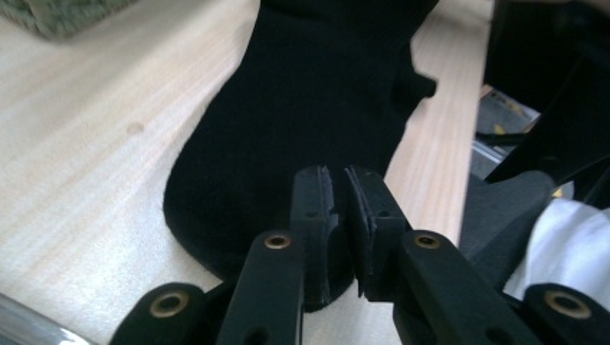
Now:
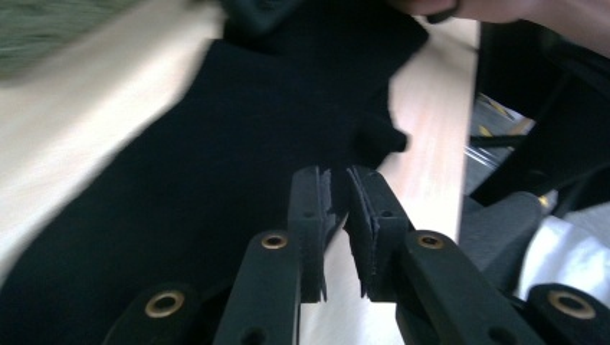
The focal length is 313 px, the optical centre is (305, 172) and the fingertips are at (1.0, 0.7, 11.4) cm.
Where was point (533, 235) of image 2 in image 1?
[540, 214]
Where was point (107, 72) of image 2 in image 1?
[146, 36]
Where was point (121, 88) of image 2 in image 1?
[159, 49]
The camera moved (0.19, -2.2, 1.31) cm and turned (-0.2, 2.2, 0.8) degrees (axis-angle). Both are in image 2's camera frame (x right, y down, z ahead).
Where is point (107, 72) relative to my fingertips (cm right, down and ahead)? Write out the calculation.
Match in image 1: (146, 36)
Lens distortion: small
Without the rotation = (146, 36) rotated by (0.2, -2.2, -0.8) degrees = (128, 34)
Shift in y = 34 - 72 = -38 px
Pixels from centre = 34 - 172 = -138 px
Depth = (focal length * move down - pixels from centre * move ahead) / shift = (313 * (-2.2) - (-138) * 1.31) / (-38) = (-688.6 - (-180.78)) / (-38) = -507.82 / (-38) = 13.4 cm
Right of the camera = (x - centre x) * depth / focal length = (107 - 305) * 13.4 / 313 = -8.5 cm
Down from the camera = (y - centre y) * depth / focal length = (72 - 172) * 13.4 / 313 = -4.3 cm
From the fingertips = (right, down, depth) - fingertips = (-8.5, -4.3, 13.4) - (1.0, 0.7, 11.4) = (-9.5, -5.0, 2.0) cm
Is that point where the fingertips would close? no
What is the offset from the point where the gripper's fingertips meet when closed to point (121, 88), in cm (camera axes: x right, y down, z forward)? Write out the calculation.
Match in image 1: (159, 49)
Lens distortion: small
Without the rotation = (159, 49) rotated by (0.2, -2.2, -0.8) degrees = (142, 48)
Shift in y = 48 - 88 = -40 px
Pixels from centre = 48 - 172 = -124 px
Depth = (focal length * move down - pixels from centre * move ahead) / shift = (313 * (-2.2) - (-124) * 1.31) / (-40) = (-688.6 - (-162.44)) / (-40) = -526.16 / (-40) = 13.2 cm
Right of the camera = (x - centre x) * depth / focal length = (121 - 305) * 13.2 / 313 = -7.8 cm
Down from the camera = (y - centre y) * depth / focal length = (88 - 172) * 13.2 / 313 = -3.5 cm
From the fingertips = (right, down, depth) - fingertips = (-7.8, -3.5, 13.2) - (1.0, 0.7, 11.4) = (-8.8, -4.2, 1.8) cm
Is that point where the fingertips would close? no
